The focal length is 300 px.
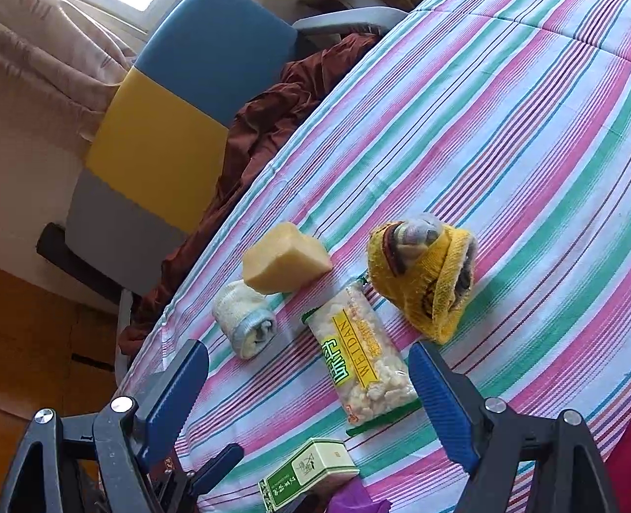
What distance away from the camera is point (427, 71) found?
26.4 cm

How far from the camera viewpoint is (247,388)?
27.6 cm

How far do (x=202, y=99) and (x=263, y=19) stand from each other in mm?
312

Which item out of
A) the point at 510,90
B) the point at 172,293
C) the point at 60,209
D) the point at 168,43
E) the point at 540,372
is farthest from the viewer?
the point at 60,209

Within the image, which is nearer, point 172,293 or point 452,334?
point 452,334

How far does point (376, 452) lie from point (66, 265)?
140.5 cm

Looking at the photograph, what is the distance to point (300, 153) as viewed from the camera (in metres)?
0.370

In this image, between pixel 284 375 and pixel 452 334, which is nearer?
pixel 452 334

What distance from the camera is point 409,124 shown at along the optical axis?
256 millimetres

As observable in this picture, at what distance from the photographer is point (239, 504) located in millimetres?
213

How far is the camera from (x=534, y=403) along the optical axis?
0.112m

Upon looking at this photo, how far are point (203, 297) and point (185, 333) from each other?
6.4 centimetres

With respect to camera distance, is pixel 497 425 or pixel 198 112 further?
pixel 198 112

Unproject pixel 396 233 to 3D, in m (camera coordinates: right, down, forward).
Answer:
(0.044, -0.012, 0.159)

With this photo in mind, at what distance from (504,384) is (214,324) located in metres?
0.331

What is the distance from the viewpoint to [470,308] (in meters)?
0.162

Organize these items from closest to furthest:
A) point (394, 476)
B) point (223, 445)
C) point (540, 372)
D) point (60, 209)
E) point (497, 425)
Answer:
point (497, 425) < point (540, 372) < point (394, 476) < point (223, 445) < point (60, 209)

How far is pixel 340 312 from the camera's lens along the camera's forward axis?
207 mm

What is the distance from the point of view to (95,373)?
108.1 cm

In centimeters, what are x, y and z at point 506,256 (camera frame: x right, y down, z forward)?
(11.6, 0.0, 15.6)

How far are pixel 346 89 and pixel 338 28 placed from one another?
1.116ft

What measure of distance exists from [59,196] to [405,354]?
1443 millimetres

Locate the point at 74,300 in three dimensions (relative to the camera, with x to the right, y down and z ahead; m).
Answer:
(-1.329, 0.242, 1.262)
